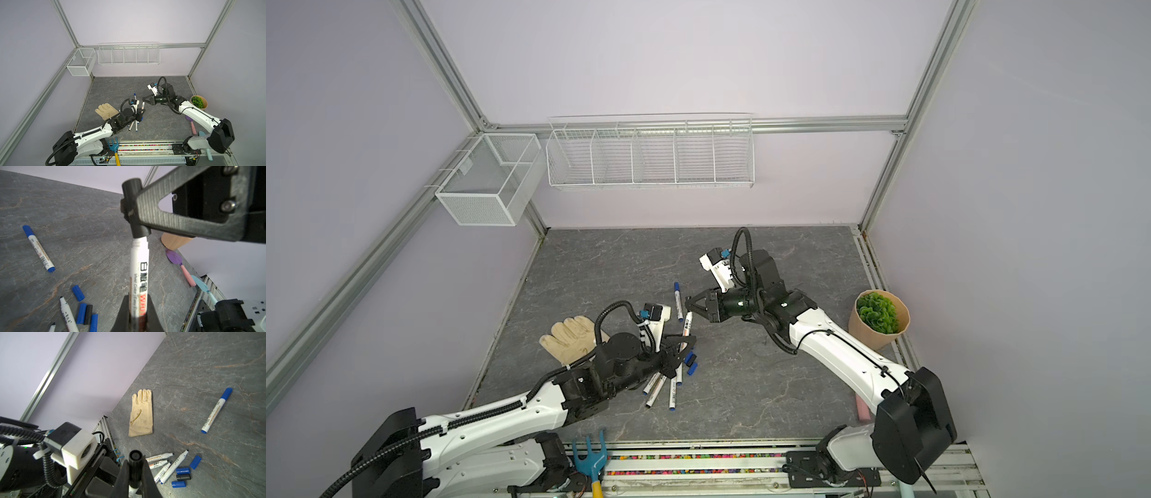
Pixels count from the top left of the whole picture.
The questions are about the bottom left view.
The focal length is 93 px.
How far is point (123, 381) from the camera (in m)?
0.662
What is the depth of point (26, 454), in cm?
13.7
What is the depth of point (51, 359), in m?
0.457
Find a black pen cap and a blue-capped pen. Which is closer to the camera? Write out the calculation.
Black pen cap: at (135, 458), depth ≈ 7.9 cm
Blue-capped pen: at (215, 410), depth ≈ 25.5 cm
Compare the depths: 7.9 < 25.5
Answer: black pen cap
